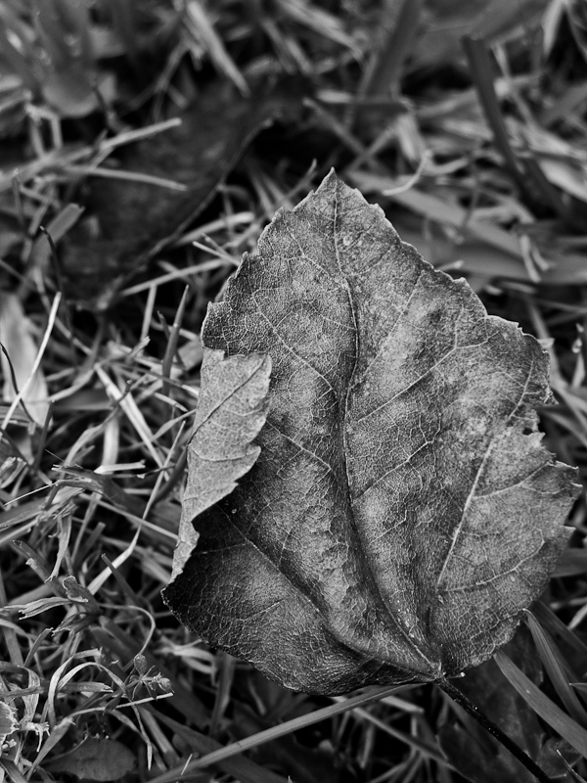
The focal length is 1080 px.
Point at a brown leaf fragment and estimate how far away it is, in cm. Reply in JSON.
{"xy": [376, 466], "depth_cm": 14.9}
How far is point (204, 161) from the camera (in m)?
0.194
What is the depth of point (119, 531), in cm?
17.2
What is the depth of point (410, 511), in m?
0.149
